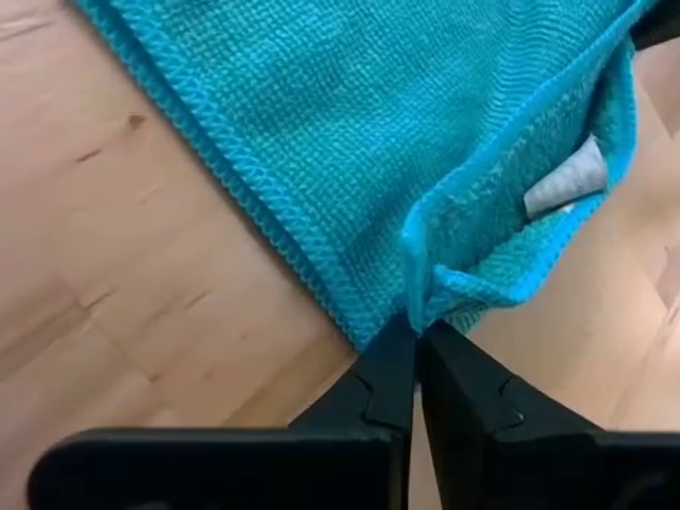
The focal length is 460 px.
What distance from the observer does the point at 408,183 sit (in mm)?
120

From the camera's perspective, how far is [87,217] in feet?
0.30

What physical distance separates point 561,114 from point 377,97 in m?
0.06

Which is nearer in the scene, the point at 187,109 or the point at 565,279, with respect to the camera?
the point at 187,109

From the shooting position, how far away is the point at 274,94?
10.6cm

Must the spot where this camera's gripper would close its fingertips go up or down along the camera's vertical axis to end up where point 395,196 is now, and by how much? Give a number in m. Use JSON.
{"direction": "up", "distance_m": 0.035}

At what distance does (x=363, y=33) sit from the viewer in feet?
0.39

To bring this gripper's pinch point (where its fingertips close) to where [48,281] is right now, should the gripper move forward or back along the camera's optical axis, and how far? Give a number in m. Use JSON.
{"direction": "back", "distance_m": 0.021}

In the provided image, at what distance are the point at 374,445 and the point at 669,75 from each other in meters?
0.24

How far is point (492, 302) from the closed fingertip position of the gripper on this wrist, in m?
0.02

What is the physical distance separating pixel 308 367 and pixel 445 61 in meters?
0.09

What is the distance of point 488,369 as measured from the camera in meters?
0.07

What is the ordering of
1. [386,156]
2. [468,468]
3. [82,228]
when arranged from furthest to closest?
[386,156] > [82,228] > [468,468]

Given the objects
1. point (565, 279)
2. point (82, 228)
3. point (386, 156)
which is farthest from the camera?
point (565, 279)

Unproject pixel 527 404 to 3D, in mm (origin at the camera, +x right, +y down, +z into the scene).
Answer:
(27, 21, 63)

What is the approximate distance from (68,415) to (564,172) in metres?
0.14

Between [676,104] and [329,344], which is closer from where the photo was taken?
[329,344]

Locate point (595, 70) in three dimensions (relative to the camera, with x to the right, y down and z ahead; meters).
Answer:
(0.083, -0.060, 0.141)

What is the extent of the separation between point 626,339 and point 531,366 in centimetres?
5.3

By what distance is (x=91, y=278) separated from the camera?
90 millimetres

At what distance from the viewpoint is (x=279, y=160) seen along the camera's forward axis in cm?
10.6

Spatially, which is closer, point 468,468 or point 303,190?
point 468,468

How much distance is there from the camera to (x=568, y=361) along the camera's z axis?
14.6 centimetres

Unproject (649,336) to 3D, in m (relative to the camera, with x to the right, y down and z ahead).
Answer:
(0.122, 0.032, 0.169)

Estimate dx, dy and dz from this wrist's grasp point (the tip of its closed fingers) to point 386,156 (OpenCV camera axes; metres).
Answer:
(-0.008, -0.045, 0.009)

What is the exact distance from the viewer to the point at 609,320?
0.520 feet

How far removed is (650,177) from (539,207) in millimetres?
89
